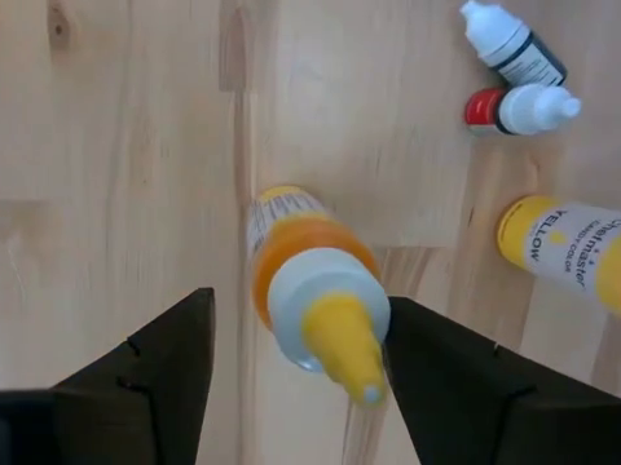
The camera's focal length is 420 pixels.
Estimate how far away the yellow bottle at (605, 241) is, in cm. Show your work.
Actual size: about 3.1 cm
Opposite edges: (581, 291), (620, 212)
Apparent size = sqrt((620 - 581)^2 + (291 - 212)^2) = 88 px
Depth = focal length * actual size / apparent size = 420 * 3.1 / 88 = 14.8 cm
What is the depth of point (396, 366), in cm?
9.5
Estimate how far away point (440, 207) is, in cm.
18.9
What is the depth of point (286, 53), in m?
0.167
